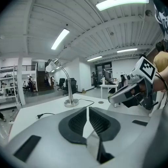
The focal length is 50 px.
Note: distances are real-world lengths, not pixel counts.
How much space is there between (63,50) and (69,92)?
10.424ft

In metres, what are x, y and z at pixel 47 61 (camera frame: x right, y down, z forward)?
(-3.781, -2.281, 4.220)

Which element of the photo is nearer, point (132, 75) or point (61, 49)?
point (132, 75)

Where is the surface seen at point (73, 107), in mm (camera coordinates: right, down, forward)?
(-100, 213, 416)

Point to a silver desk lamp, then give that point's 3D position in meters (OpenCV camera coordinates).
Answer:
[69, 95], at (-0.145, 0.115, 0.477)

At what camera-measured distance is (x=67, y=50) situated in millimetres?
2367

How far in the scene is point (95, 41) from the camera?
1.98m

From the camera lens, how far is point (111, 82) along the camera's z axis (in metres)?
1.58

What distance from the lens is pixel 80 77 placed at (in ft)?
11.94

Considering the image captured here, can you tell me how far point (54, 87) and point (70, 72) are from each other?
2.27m

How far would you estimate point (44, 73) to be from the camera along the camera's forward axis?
4312 millimetres

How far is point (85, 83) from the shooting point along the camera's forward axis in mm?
4079

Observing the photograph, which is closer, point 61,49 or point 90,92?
point 61,49

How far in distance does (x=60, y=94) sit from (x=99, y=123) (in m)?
3.89

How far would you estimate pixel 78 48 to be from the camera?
8.504 ft

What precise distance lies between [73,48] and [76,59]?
117.7 cm

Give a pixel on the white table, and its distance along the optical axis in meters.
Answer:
[47, 109], 0.365 meters

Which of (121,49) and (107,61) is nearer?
(121,49)

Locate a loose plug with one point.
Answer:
(39,116)

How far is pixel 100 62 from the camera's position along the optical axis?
450.3 centimetres
